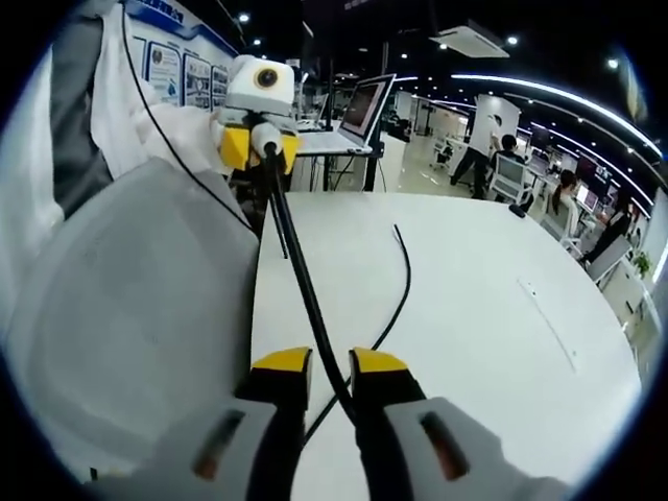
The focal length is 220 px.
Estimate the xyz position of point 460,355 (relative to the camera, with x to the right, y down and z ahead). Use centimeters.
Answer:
(18.7, 15.6, 25.7)

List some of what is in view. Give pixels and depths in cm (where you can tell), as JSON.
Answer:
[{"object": "gland", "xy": [266, 138], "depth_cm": 13.2}, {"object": "cable", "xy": [297, 266]}]

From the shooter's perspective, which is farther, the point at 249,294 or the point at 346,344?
the point at 249,294

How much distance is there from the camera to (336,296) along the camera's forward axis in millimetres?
343

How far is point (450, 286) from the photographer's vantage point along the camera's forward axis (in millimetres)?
373

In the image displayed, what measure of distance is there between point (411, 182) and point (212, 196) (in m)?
3.27

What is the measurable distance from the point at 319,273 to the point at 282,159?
0.882 ft

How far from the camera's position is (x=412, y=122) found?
4601mm

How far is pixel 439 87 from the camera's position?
3.93m

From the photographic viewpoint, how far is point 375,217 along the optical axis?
0.56 meters

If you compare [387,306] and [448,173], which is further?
[448,173]

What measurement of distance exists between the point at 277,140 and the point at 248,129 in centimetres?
3.6

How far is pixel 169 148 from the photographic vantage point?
21.1cm

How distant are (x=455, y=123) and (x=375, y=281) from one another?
19.171 feet

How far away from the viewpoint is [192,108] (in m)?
0.22

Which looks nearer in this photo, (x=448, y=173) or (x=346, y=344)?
(x=346, y=344)

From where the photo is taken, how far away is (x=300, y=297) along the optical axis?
0.34 meters

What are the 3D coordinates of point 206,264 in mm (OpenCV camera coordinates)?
(-180, 21, 271)
